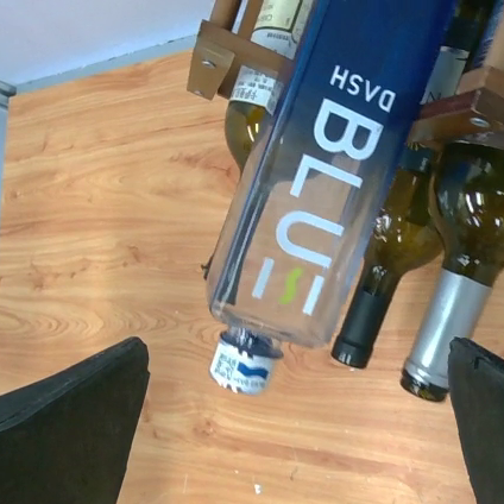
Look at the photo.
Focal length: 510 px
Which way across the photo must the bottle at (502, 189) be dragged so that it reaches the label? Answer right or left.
Left
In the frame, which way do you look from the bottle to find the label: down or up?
Down
